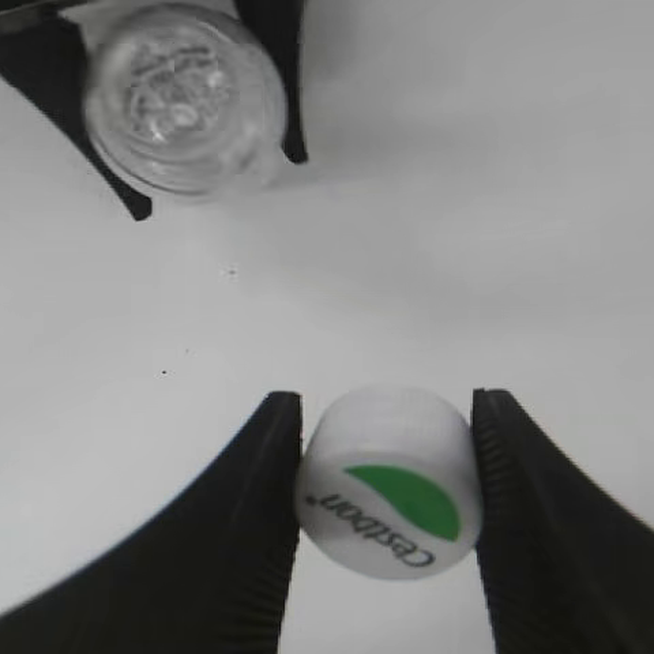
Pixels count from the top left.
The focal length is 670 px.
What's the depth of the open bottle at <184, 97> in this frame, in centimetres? Its depth is about 19.5 centimetres.
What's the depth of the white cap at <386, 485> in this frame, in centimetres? Its depth is about 9.6 centimetres.
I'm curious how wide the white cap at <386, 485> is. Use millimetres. My estimate is 27 millimetres.
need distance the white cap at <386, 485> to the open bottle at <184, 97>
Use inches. approx 5.7 inches
